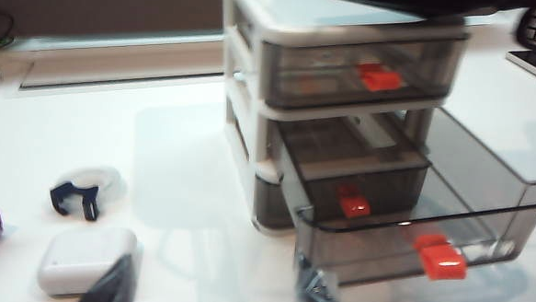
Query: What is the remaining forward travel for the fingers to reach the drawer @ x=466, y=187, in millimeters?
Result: 149 mm.
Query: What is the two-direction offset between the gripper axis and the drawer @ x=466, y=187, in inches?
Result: The alignment correction needed for the drawer @ x=466, y=187 in the gripper's frame is 6 in right and 4 in down.
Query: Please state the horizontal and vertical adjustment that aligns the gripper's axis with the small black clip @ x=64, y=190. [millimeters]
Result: The gripper should go 143 mm left and 141 mm down.
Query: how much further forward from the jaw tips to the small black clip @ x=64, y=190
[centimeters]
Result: Still 19 cm.
